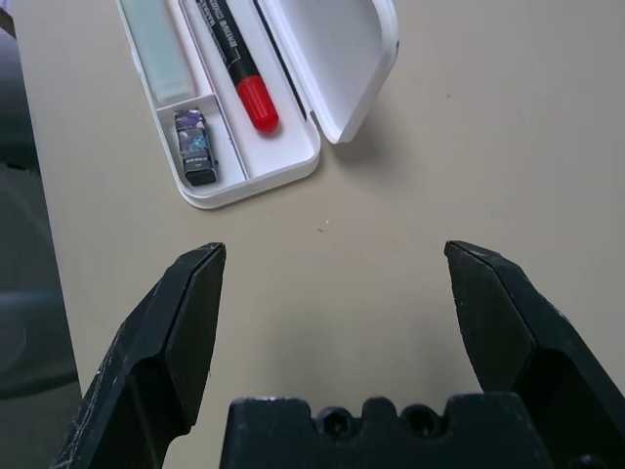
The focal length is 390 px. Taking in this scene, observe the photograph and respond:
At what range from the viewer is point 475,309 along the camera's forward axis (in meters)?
0.102

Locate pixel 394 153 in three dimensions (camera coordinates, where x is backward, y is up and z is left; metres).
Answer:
(-0.237, 0.049, -0.054)

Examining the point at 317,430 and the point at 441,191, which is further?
the point at 441,191

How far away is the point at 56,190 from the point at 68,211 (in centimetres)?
1.5

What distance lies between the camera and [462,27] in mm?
262

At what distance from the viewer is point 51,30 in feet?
0.800

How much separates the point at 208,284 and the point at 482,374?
0.075 m

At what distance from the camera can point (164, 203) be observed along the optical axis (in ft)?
0.722

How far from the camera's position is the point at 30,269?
89.2 cm

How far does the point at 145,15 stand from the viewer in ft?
0.813

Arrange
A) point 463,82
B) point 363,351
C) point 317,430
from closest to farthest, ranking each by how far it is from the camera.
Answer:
point 317,430
point 363,351
point 463,82

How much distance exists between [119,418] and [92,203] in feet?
0.594

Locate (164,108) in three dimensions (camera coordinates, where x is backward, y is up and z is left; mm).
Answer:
(-228, 75, 84)

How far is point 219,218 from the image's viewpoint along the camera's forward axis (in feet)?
0.720

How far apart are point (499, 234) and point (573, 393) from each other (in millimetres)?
170

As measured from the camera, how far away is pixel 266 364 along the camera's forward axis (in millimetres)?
200

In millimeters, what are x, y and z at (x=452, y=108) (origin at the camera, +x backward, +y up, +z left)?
(-246, 81, -94)

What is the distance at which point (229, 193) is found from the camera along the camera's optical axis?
0.216 m

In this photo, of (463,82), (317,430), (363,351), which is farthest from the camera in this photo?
(463,82)

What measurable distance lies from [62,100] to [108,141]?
0.041 metres

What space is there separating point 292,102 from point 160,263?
0.124m

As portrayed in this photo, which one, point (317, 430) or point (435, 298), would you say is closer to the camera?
point (317, 430)

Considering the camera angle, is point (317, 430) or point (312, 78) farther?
point (312, 78)
